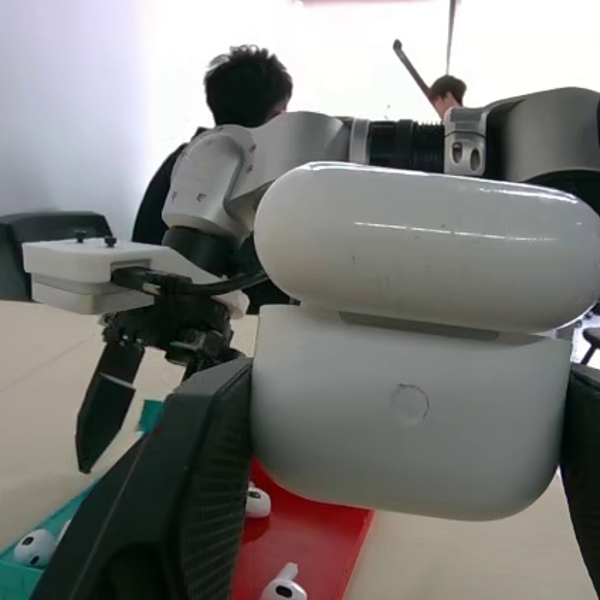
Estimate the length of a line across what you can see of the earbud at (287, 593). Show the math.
Actual span ≈ 1.7 cm
Edge pixels: (263, 593), (305, 593)
Apparent span = 305 - 263 = 42 px
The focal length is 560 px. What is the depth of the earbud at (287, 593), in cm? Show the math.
Distance = focal length · actual span / apparent span = 560 · 1.7 / 42 = 22.7 cm
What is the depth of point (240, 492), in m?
0.086
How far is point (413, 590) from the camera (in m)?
0.253
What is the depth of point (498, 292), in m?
0.079
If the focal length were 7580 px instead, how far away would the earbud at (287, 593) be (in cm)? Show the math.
Distance = focal length · actual span / apparent span = 7580 · 1.7 / 42 = 306.8 cm
